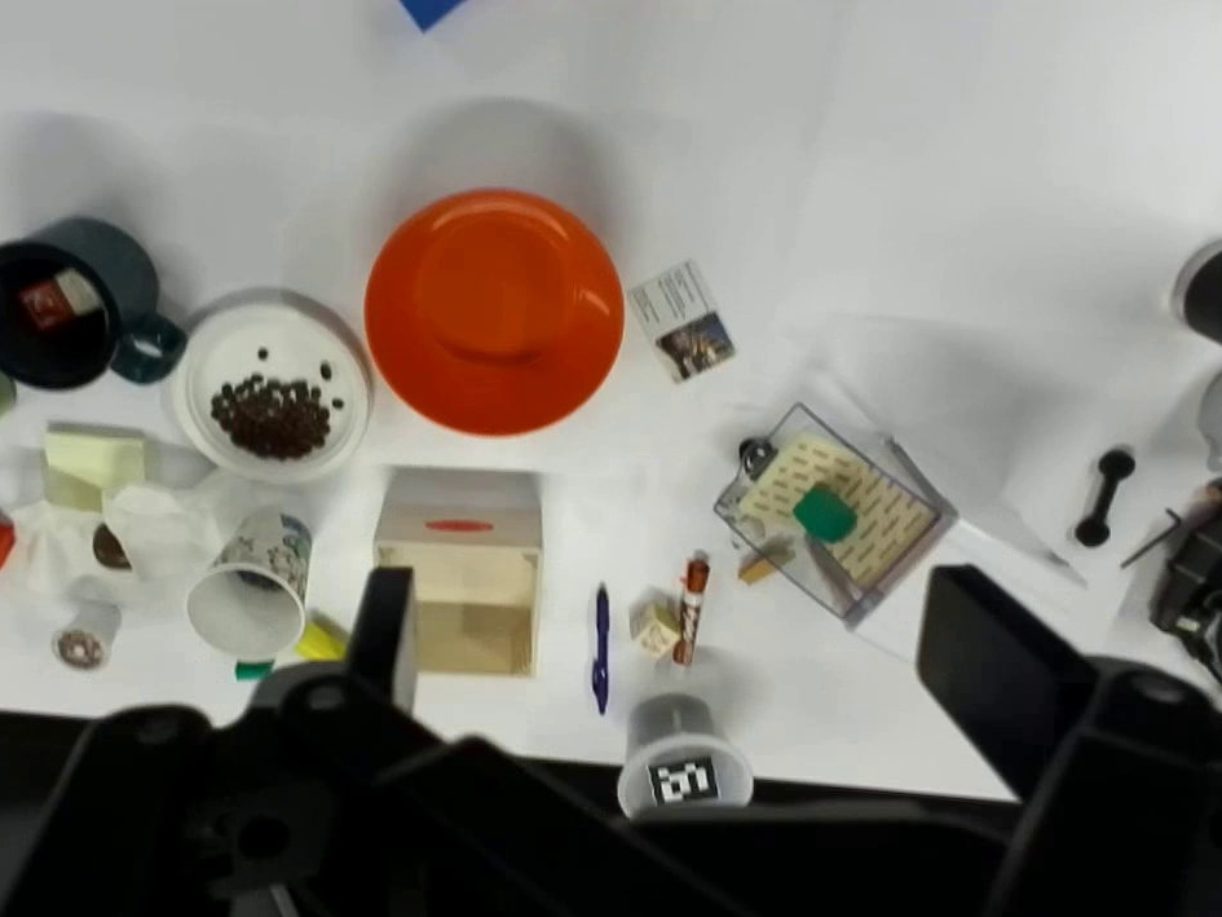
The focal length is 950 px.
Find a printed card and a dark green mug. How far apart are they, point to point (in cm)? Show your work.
Printed card: at (680, 320), depth ≈ 68.2 cm
Dark green mug: at (124, 264), depth ≈ 64.5 cm
Gap across the image ≈ 38.6 cm
Depth gap = 68.2 − 64.5 = 3.7 cm
Straight-line distance = √(gap across the image² + depth gap²) = √(38.6² + 3.7²) = 38.8 cm
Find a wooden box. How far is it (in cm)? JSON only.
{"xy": [458, 510], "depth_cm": 75.7}
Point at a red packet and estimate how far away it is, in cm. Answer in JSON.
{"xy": [44, 304], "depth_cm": 65.7}
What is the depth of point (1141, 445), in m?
0.715
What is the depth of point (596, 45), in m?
0.595
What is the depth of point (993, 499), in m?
0.741
